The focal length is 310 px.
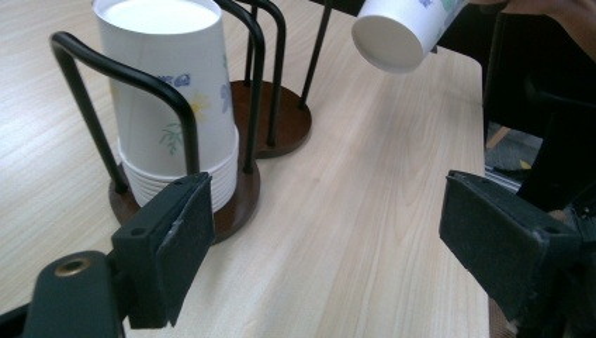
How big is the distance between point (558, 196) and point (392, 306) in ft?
1.28

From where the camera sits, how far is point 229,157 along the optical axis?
7.49 inches

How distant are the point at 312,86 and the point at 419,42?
0.19 m

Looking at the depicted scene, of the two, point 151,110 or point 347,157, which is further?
point 347,157

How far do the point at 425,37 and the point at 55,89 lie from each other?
0.32 m

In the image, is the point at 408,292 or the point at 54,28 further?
the point at 54,28

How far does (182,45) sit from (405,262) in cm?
20.3

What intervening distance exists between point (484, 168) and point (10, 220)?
1.313 ft

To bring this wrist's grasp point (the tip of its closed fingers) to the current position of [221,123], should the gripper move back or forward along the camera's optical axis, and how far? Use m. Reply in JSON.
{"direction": "forward", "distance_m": 0.055}

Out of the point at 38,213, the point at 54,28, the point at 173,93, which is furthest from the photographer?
the point at 54,28

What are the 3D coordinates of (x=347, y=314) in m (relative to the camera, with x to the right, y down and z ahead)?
(0.032, 0.093, 0.195)

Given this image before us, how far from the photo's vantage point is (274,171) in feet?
0.87

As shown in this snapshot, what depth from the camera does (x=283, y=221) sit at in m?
0.23

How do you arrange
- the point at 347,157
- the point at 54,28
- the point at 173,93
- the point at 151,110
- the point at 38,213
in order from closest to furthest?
the point at 173,93, the point at 151,110, the point at 38,213, the point at 347,157, the point at 54,28

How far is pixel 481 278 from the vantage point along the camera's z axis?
0.08 metres

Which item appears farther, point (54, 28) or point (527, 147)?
point (527, 147)

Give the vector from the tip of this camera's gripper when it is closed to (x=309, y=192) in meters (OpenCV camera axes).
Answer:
(0.000, 0.012, 0.142)

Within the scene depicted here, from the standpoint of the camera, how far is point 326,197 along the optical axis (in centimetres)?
25.5

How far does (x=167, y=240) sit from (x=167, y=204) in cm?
1.1

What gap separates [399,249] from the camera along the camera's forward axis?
234mm

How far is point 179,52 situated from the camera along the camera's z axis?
0.423 ft

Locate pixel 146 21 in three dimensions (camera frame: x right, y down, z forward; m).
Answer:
(-0.065, -0.063, 0.129)

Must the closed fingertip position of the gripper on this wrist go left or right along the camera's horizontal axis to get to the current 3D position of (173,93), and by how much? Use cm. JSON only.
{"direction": "left", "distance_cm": 5.7}

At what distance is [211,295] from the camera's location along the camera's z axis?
18.9 cm

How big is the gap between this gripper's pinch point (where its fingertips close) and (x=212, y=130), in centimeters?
8.1

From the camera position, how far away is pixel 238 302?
189 mm

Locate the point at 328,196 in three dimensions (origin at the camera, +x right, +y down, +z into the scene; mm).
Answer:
(25, 23, 256)
